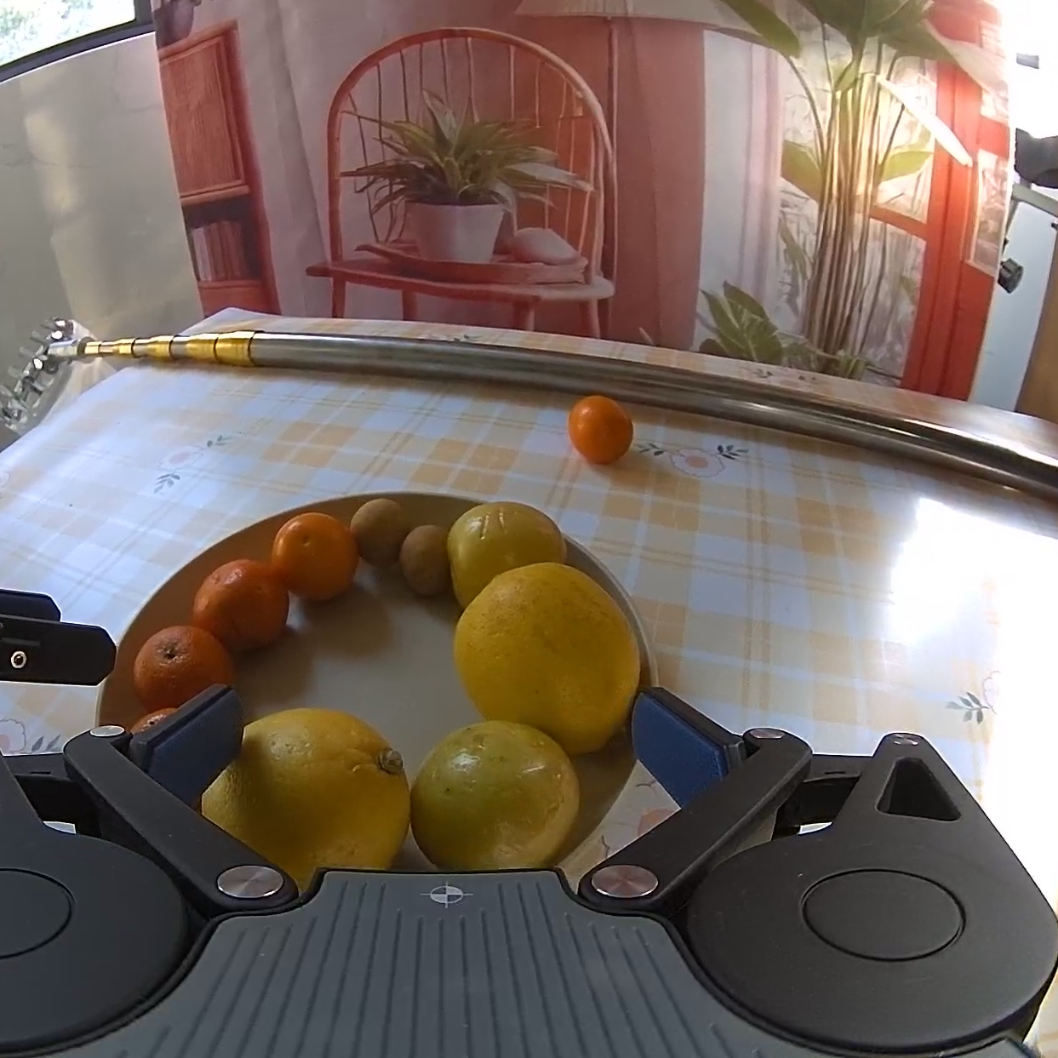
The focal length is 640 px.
Q1. Which is horizontally closer to the image's right edge, the yellow fruit located at [314, 791] or the lemon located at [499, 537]?
A1. The lemon

Q2. After turning the picture upside down, would the lemon end up nearer the top edge than the yellow fruit located at [314, 791]?
A2. No

Q3. If the hand sits mid-frame, which side of it, right or left, has more room to spare because of the yellow fruit located at [314, 791]?
A3. Right

Q4. If the small orange located at [314, 552] gets picked up only if it is not farther from the camera than the yellow fruit located at [314, 791], does the small orange located at [314, 552] get picked up?
A4. No

Q5. Is the claim 'the lemon is nearer the camera than the yellow fruit located at [314, 791]' true?
A5. No

Q6. Which would a vertical shutter slit moving right-to-left across the frame expose last, the small orange located at [314, 552] or the lemon?
A6. The small orange

